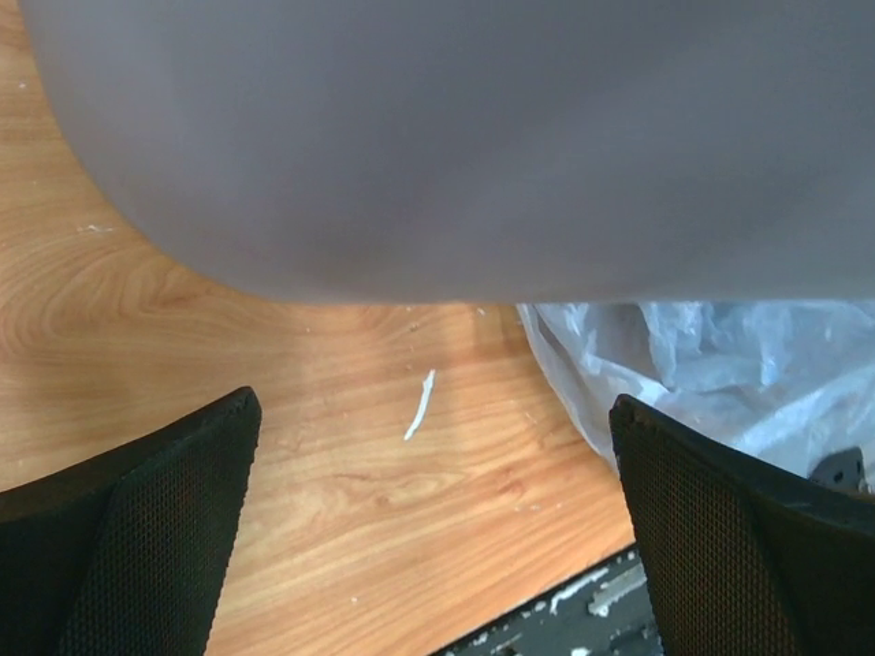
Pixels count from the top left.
Question: Which way must you shift to be aligned with the trash bag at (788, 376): left or right? Tell me briefly.
Answer: That's right.

Question: What's the depth to the trash bag? Tell me briefly.
Answer: Depth: 10.0 inches.

